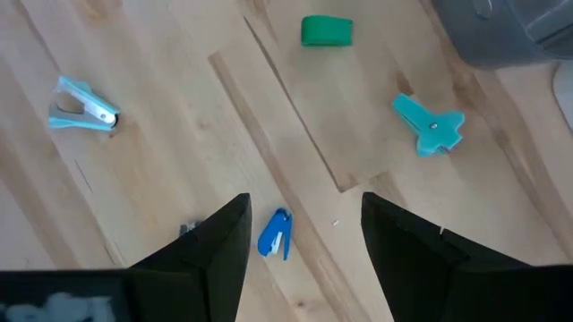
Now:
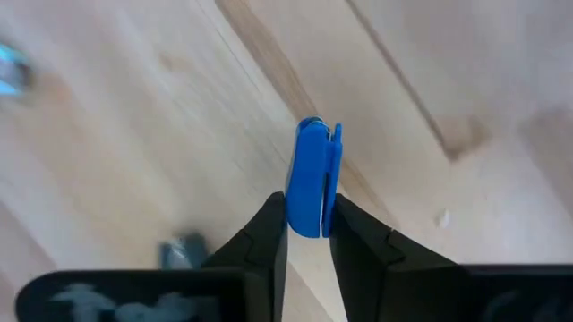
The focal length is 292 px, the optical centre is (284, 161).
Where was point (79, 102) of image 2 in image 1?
[144, 139]
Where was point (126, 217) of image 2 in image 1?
[159, 209]
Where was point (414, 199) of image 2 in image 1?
[322, 211]
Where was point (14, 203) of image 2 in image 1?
[85, 194]
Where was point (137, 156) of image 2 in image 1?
[173, 173]
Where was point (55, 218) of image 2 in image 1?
[111, 206]
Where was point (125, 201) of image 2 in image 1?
[161, 199]
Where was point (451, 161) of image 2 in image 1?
[340, 193]
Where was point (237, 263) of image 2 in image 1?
on the gripper
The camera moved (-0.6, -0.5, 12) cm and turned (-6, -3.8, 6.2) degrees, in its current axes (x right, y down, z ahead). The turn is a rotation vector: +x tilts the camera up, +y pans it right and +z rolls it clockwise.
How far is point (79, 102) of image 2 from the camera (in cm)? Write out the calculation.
In image 1: (144, 139)
Lens distortion: small
Corrected for the turn = (144, 139) rotated by (6, 3.8, -6.2) degrees = (163, 123)
Parallax in x = 163 − 79 = 84 px
Pixels from centre = 163 − 284 = -121 px
Depth = (focal length × move right − pixels from centre × move ahead) / parallax = (292 × (-0.6) − (-121) × 12) / 84 = (-175.2 − (-1452)) / 84 = 1276.8 / 84 = 15.2 cm
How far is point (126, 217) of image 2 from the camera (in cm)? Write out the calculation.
In image 1: (159, 209)
Lens distortion: small
Corrected for the turn = (159, 209) rotated by (6, 3.8, -6.2) degrees = (187, 189)
Parallax in x = 187 − 126 = 61 px
Pixels from centre = 187 − 284 = -97 px
Depth = (focal length × move right − pixels from centre × move ahead) / parallax = (292 × (-0.6) − (-97) × 12) / 61 = (-175.2 − (-1164)) / 61 = 988.8 / 61 = 16.2 cm
